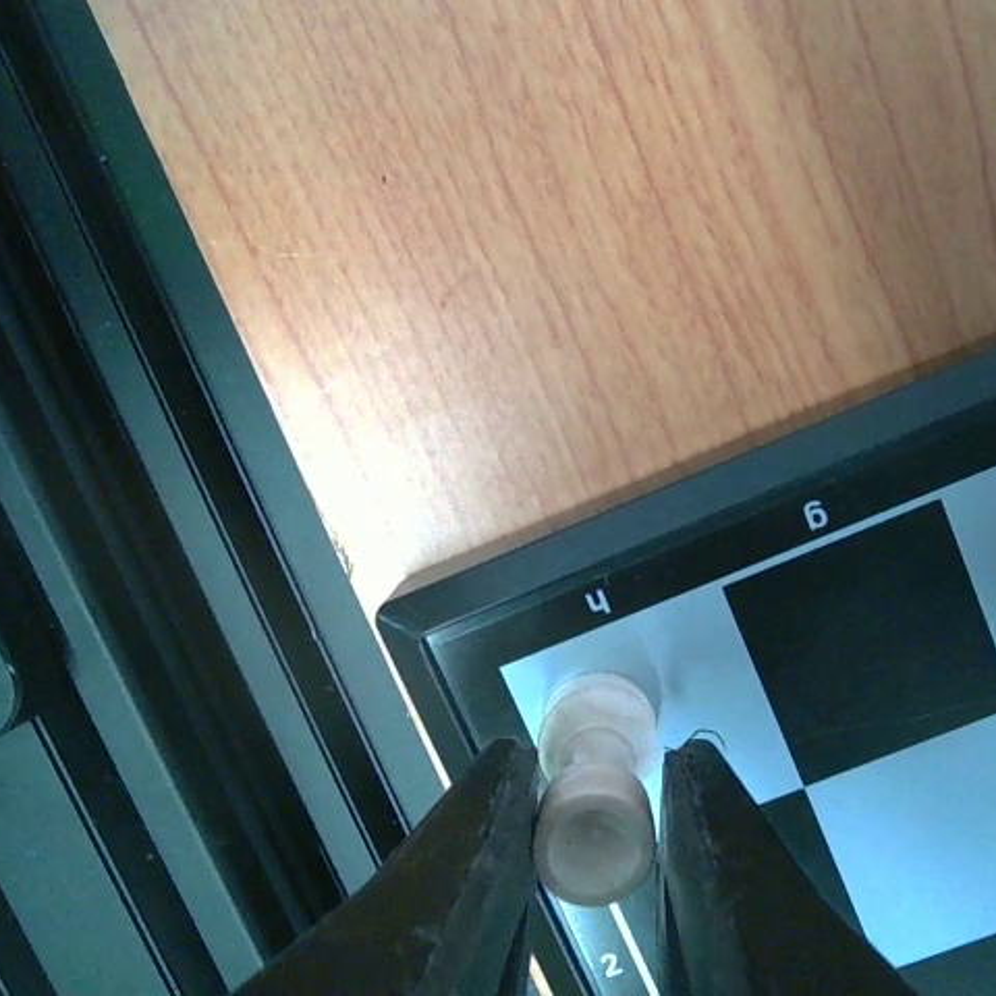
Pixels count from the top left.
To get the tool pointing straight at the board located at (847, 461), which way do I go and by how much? 3.2 centimetres right, 2.9 centimetres up.
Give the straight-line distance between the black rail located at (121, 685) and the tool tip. 9.2 centimetres.
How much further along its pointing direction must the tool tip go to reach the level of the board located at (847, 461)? 2.9 centimetres.
